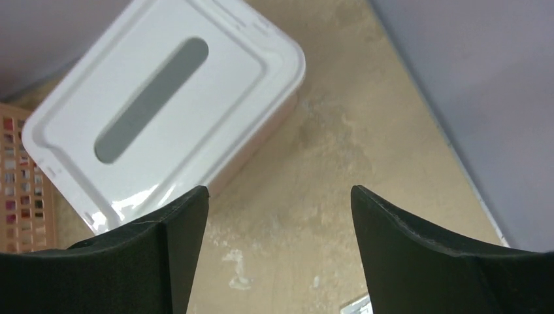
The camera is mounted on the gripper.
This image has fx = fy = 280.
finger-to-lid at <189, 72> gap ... 208 millimeters
